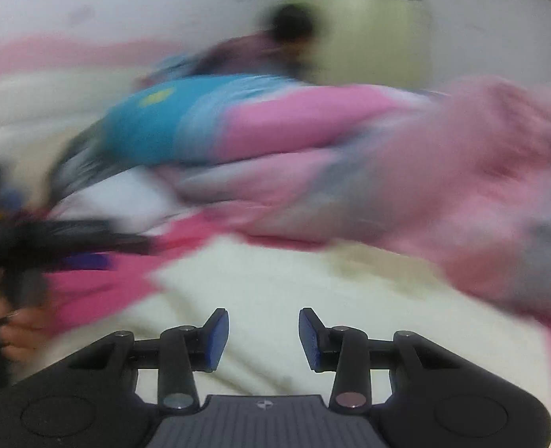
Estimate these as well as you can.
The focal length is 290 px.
- the spot at pixel [126, 42] → the spot at pixel [118, 382] length (mm): 1430
- measured distance the spot at pixel [176, 45] to the spot at pixel [200, 171] (mm): 1143
- range to the spot at pixel [126, 42] (mm): 1021
- the spot at pixel [327, 21] distance to camera (mm): 1735
- the spot at pixel [176, 45] camera distance (mm): 1252
